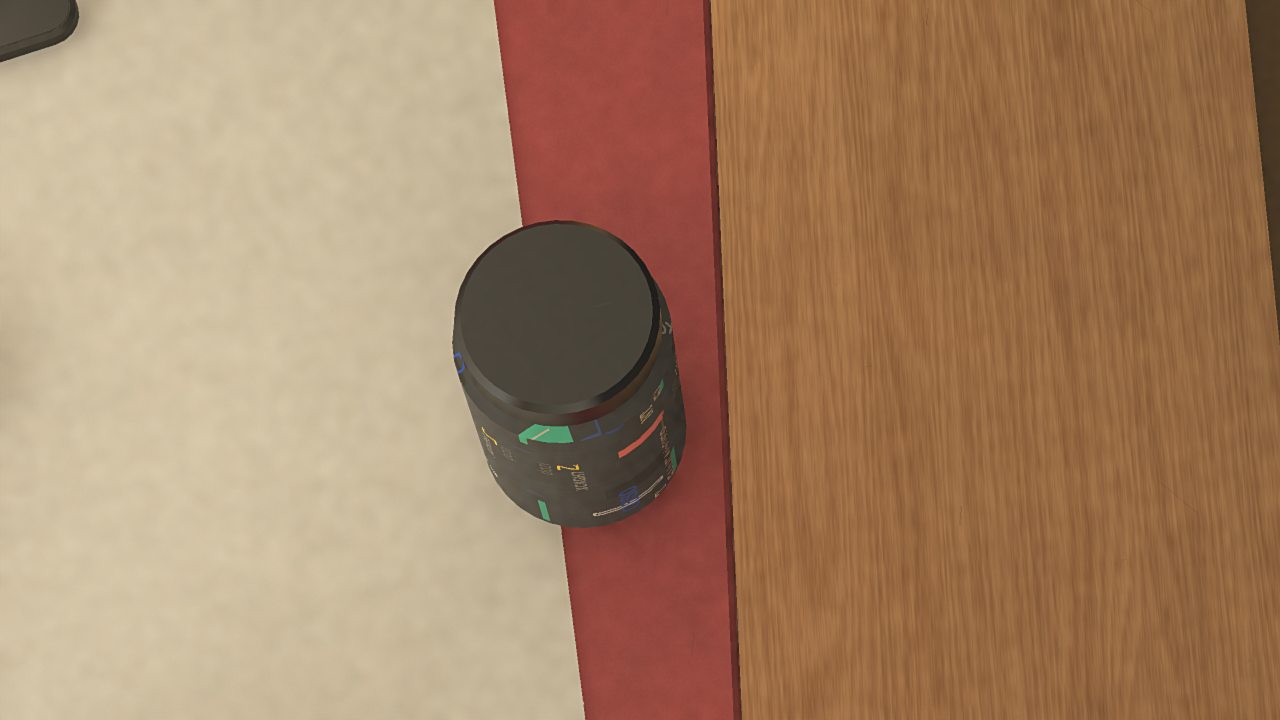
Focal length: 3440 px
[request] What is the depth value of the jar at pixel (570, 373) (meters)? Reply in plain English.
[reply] The jar at pixel (570, 373) is at a depth of 0.96 m.
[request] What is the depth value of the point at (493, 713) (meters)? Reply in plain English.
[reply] The point at (493, 713) is at a depth of 1.04 m.
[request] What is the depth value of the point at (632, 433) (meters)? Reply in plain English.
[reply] The point at (632, 433) is at a depth of 0.99 m.
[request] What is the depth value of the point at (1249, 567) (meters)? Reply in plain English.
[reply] The point at (1249, 567) is at a depth of 1.75 m.
